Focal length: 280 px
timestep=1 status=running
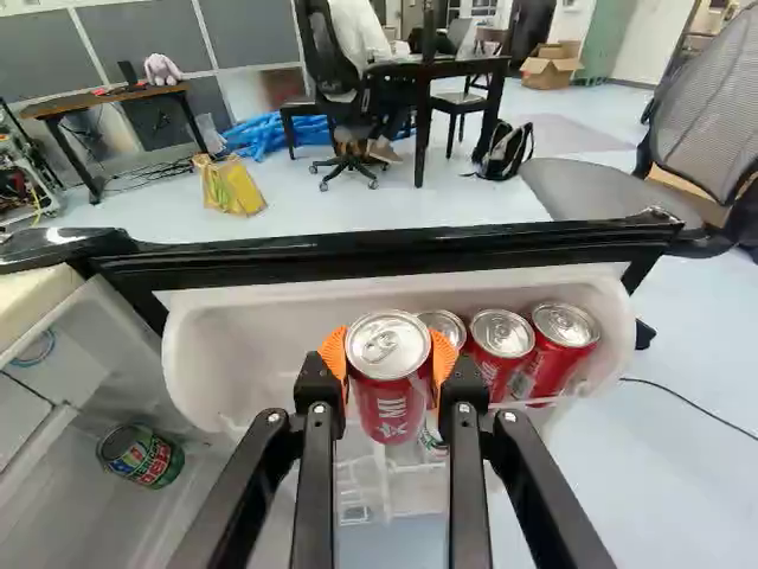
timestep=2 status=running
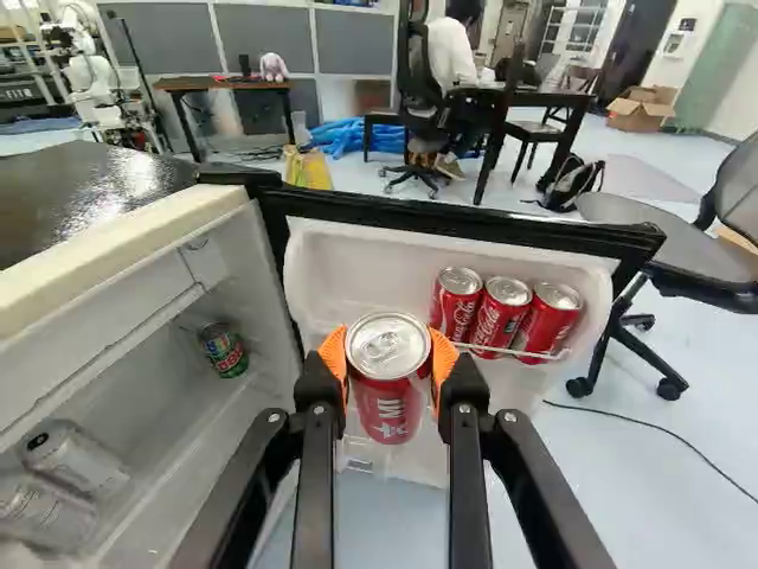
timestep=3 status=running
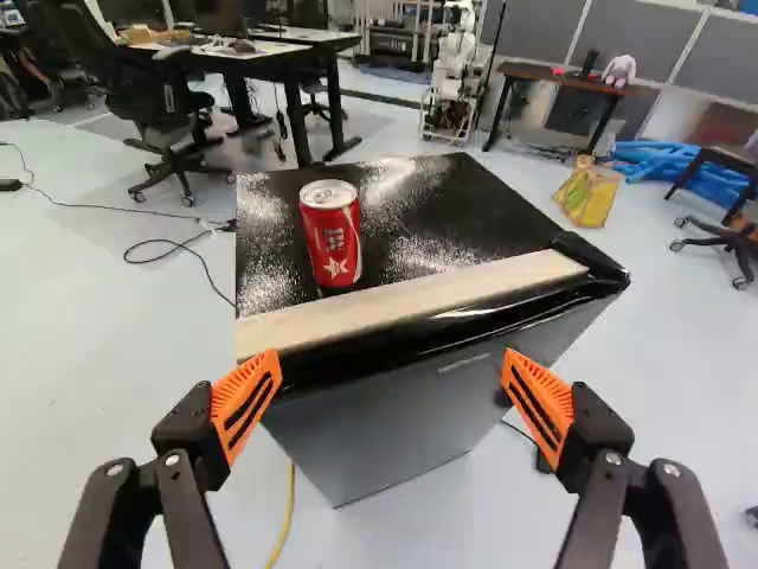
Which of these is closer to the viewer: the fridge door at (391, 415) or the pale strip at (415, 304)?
The pale strip.
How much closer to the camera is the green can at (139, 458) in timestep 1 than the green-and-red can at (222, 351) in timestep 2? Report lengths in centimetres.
14.9 cm.
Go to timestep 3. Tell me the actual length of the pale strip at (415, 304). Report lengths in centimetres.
42.2 cm.
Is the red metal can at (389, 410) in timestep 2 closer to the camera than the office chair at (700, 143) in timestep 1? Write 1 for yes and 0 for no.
1
